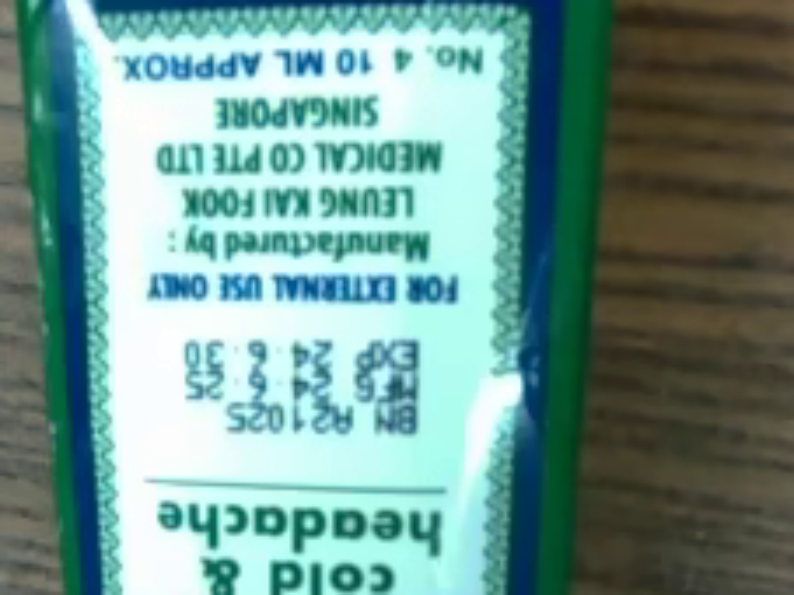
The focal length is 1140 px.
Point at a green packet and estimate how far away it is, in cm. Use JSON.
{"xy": [313, 71], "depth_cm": 5.8}
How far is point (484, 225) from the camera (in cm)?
5.9
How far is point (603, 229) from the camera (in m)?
0.083
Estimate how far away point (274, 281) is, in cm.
6.1
